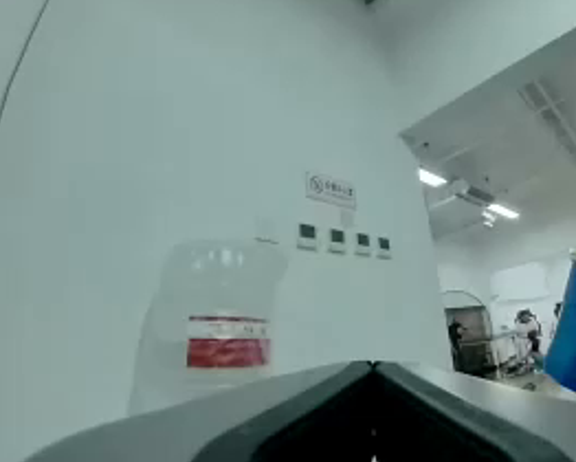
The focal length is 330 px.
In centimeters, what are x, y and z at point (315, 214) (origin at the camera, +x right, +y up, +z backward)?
(10.3, 6.3, -128.3)

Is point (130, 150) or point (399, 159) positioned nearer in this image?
point (130, 150)

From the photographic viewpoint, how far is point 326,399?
0.09 meters

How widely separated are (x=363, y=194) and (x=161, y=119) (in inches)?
35.63

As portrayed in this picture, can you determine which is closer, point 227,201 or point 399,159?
point 227,201

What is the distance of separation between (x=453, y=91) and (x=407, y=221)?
2.563 ft

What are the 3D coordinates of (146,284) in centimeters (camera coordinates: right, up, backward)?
(-37.1, -14.1, -87.9)

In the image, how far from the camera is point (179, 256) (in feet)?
2.52

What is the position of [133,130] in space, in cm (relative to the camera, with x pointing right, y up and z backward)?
(-46.6, 28.2, -96.0)

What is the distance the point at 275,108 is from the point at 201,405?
1350mm

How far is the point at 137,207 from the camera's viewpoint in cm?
91.7

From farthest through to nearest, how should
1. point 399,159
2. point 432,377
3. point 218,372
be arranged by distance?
point 399,159 → point 218,372 → point 432,377

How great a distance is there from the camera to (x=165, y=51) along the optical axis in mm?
1085

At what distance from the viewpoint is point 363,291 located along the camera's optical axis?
4.285 ft

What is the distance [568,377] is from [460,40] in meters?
1.99

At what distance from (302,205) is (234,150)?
0.32 meters

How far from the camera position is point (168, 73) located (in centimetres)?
107.1

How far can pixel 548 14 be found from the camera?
1.06 m

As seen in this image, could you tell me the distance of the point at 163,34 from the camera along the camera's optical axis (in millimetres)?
1094

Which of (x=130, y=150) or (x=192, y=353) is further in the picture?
(x=130, y=150)

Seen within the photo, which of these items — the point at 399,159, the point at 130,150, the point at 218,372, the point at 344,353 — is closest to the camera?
the point at 218,372

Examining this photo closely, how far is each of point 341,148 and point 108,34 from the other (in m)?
1.03

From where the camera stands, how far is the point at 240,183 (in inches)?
44.54
